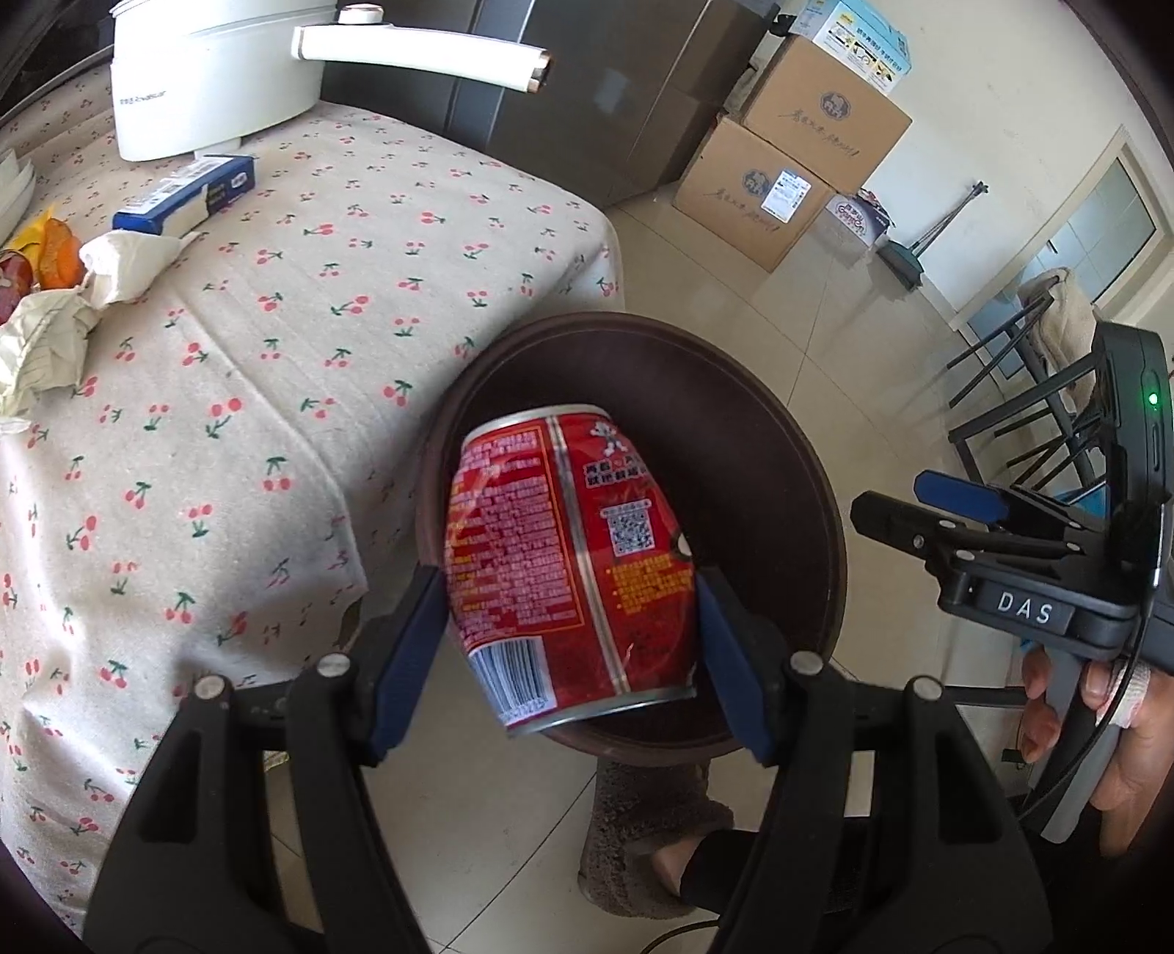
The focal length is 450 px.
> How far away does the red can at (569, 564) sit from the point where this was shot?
Around 10.3 centimeters.
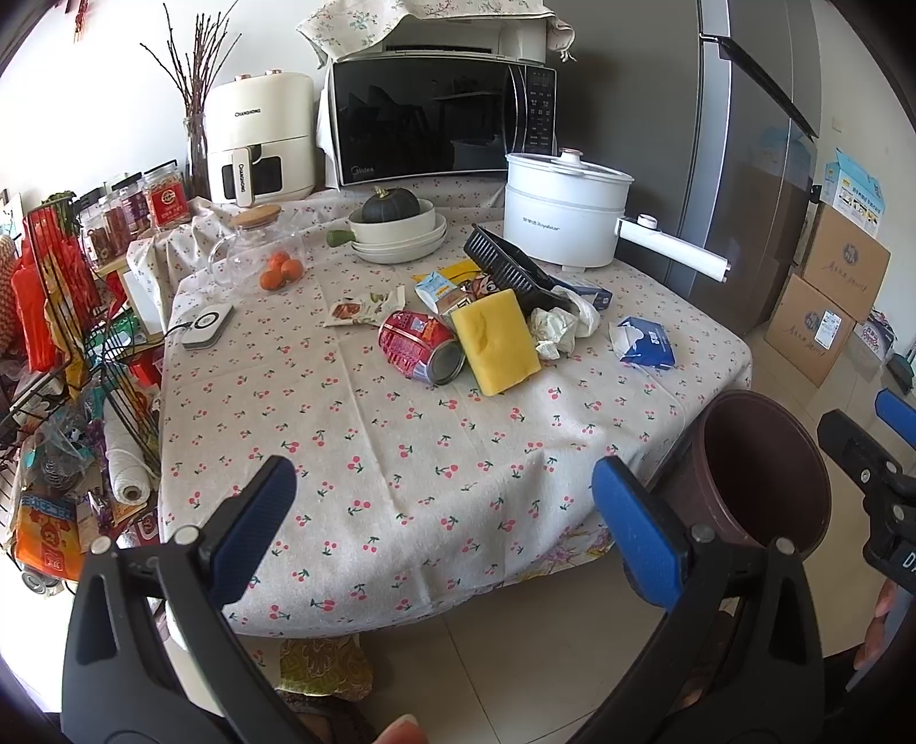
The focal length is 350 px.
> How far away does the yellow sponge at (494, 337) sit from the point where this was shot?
Around 32.2 centimeters.
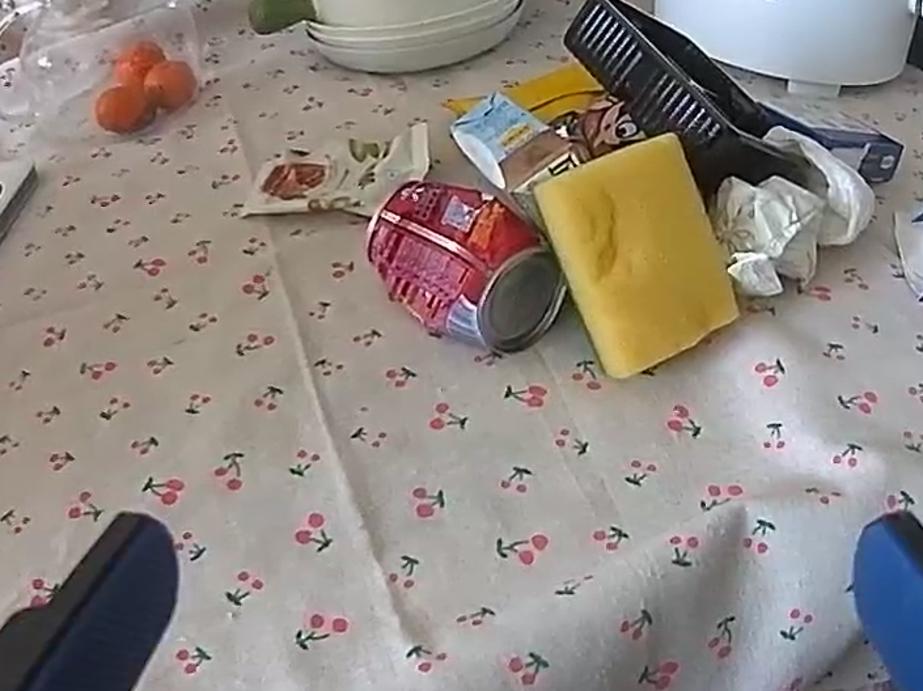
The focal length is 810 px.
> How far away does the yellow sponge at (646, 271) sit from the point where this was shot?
Around 32.4 centimeters.
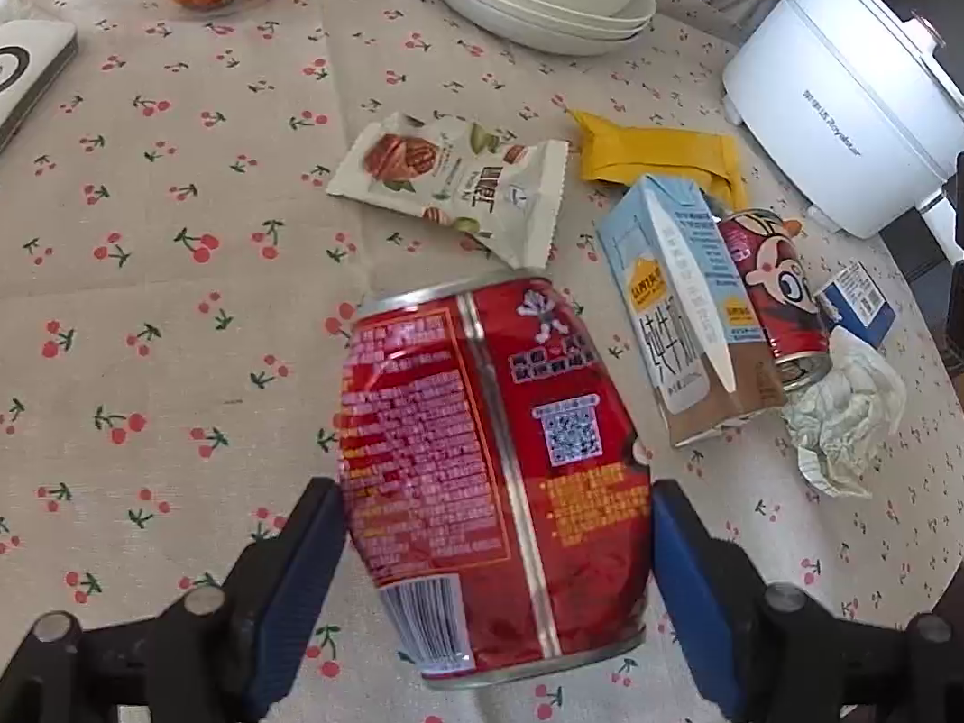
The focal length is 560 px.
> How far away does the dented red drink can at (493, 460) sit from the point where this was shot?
Around 10.1 centimeters.
